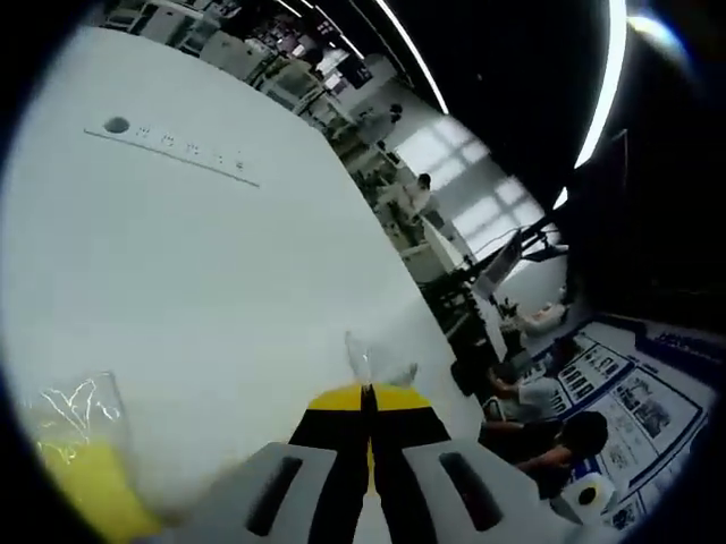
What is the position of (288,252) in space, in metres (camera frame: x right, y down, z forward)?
(-0.103, -0.027, 0.300)

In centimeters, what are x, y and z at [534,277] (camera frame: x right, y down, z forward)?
(306.1, 7.5, 364.4)

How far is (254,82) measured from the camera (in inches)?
74.79

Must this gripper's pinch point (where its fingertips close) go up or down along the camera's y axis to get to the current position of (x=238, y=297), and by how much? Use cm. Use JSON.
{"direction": "up", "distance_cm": 2.8}

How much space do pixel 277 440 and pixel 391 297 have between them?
1.187ft

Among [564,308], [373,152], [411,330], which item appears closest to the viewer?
[411,330]

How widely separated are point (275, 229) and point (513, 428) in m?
1.327

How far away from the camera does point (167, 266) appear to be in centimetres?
14.9

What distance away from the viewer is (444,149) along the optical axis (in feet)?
14.829

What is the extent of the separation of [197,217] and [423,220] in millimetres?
2135

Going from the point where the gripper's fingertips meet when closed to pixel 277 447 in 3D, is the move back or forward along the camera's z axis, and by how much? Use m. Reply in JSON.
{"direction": "back", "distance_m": 0.070}

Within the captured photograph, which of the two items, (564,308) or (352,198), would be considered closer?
(352,198)

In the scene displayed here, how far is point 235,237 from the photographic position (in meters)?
0.235

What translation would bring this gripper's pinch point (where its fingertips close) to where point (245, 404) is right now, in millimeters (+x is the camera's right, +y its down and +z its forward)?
(-90, 49, 21)

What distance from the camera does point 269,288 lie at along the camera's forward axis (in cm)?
23.9

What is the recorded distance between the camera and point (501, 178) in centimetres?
402.8

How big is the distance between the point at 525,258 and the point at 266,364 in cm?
181.9

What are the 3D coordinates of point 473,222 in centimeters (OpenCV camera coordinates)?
(204.2, -97.3, 426.6)

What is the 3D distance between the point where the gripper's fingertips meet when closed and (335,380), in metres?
0.131

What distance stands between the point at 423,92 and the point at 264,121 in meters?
6.190

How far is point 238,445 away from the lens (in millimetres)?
118

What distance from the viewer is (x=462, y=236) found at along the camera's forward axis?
14.320 ft

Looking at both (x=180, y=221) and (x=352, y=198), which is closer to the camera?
(x=180, y=221)

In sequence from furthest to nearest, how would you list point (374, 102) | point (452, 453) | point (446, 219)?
point (374, 102), point (446, 219), point (452, 453)

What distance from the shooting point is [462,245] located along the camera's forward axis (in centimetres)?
436.0

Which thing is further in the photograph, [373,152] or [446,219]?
[446,219]

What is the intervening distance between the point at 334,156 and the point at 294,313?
73.8cm
